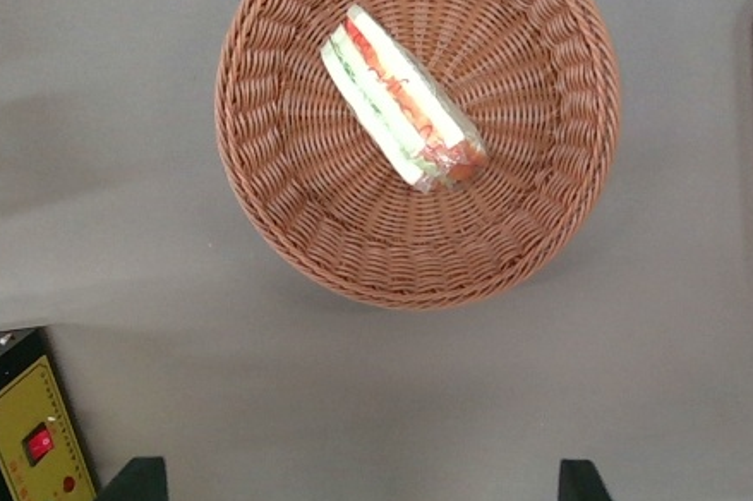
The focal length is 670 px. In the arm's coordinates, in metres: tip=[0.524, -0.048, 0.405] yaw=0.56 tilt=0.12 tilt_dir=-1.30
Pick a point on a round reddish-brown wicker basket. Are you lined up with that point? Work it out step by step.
Round reddish-brown wicker basket: at (277, 181)
Where the gripper would land: (417, 181)
Offset right in the picture ≈ -0.110 m
Offset up in the picture ≈ 0.007 m
Picture right, in the arm's axes = (cos(yaw), sin(yaw)) = (cos(0.56), sin(0.56)) = (0.847, 0.531)
Picture up, in the arm's axes = (-sin(yaw), cos(yaw)) = (-0.531, 0.847)
Move = offset right × picture right + offset up × picture up = -0.110 × (0.847, 0.531) + 0.007 × (-0.531, 0.847) = (-0.097, -0.052) m
Goal = tip + move = (0.524, -0.048) + (-0.097, -0.052) = (0.427, -0.100) m
Length of the move = √((-0.097)² + (-0.052)²) = 0.110 m
Lined up (within 0.02 m)? 0.110 ≥ 0.02, so no
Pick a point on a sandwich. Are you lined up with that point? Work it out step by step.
Sandwich: at (398, 103)
Where the gripper would land: (417, 181)
Offset right in the picture ≈ -0.009 m
Offset up in the picture ≈ 0.070 m
Picture right, in the arm's axes = (cos(yaw), sin(yaw)) = (cos(0.56), sin(0.56)) = (0.847, 0.531)
Picture up, in the arm's axes = (-sin(yaw), cos(yaw)) = (-0.531, 0.847)
Move = offset right × picture right + offset up × picture up = -0.009 × (0.847, 0.531) + 0.070 × (-0.531, 0.847) = (-0.045, 0.055) m
Goal = tip + move = (0.524, -0.048) + (-0.045, 0.055) = (0.479, 0.007) m
Length of the move = √((-0.045)² + 0.055²) = 0.071 m
Lined up (within 0.02 m)? 0.071 ≥ 0.02, so no
